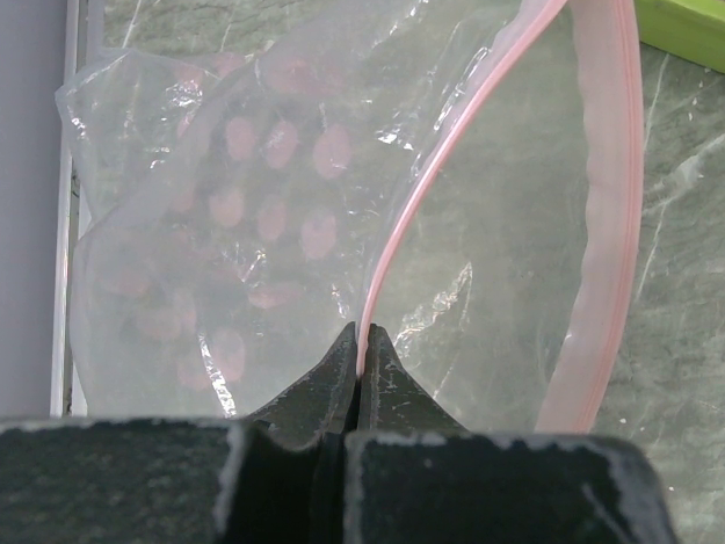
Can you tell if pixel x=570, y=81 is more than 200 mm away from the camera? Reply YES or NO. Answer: YES
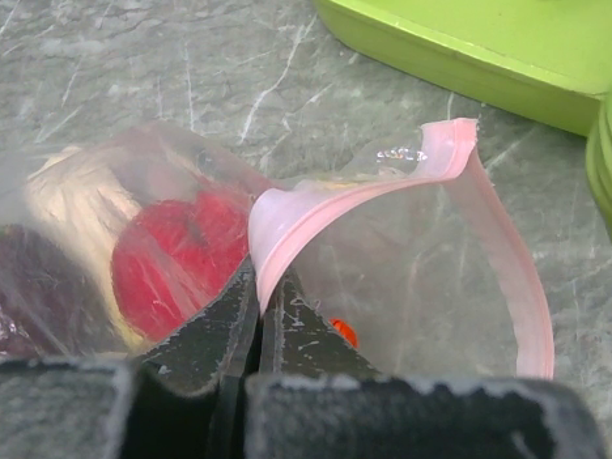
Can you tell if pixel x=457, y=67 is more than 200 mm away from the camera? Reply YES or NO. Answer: YES
